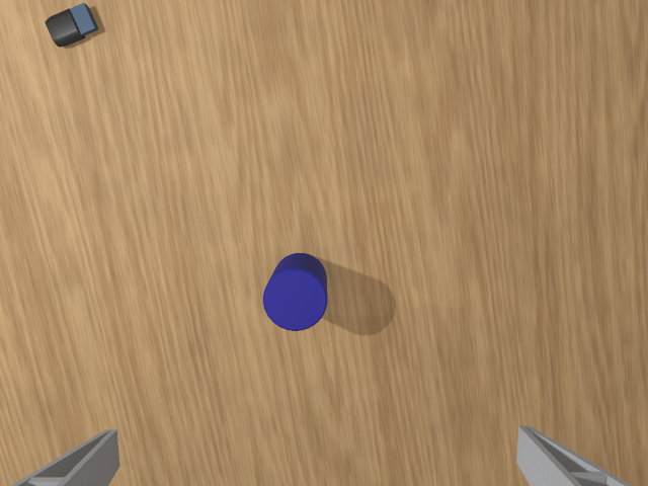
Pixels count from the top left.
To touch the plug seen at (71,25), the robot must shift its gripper 212 millimetres to the left, 196 millimetres up and 305 millimetres forward.
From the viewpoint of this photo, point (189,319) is 448 millimetres away.
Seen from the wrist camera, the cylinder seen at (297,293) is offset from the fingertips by 18 millimetres to the left.
